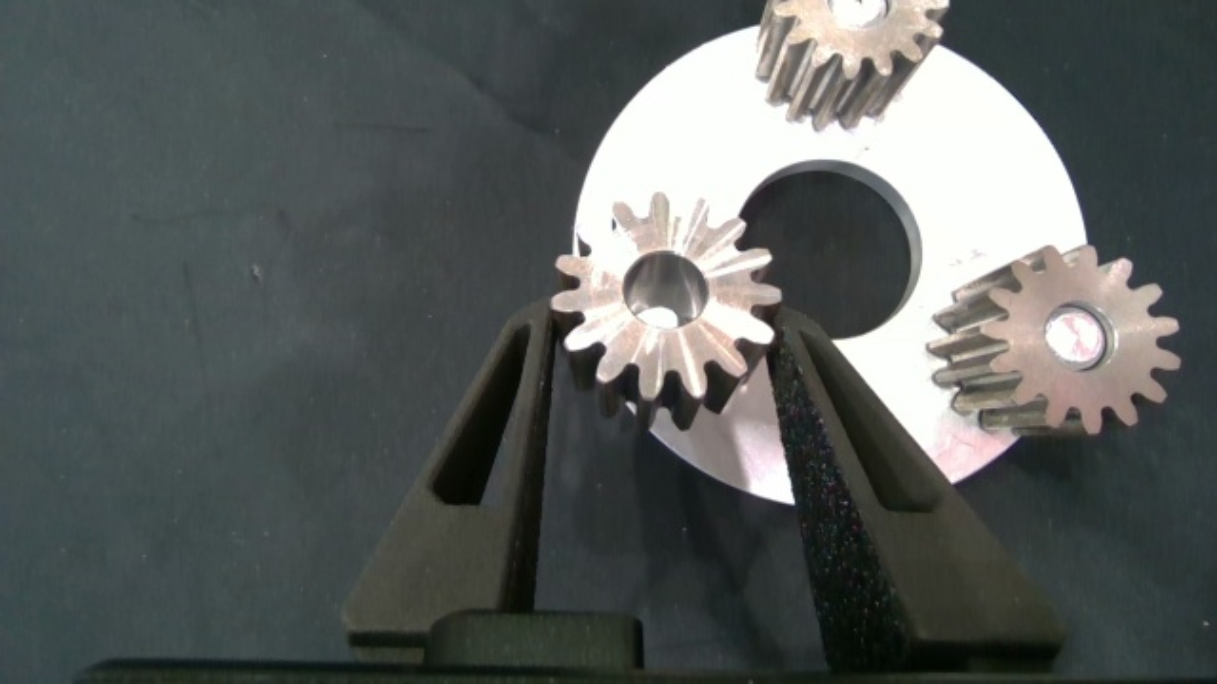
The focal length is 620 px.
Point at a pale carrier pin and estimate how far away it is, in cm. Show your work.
Location: (1077, 333)
Edge pixels: (1051, 319), (1103, 354)
Apparent size = sqrt((1103 - 1051)^2 + (354 - 319)^2) = 63 px
Real size ≈ 1.3 cm
Depth = focal length * real size / apparent size = 620 * 1.3 / 63 = 12.8 cm
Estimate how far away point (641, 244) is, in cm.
11.4
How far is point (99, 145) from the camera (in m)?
0.188
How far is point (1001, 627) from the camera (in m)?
0.064
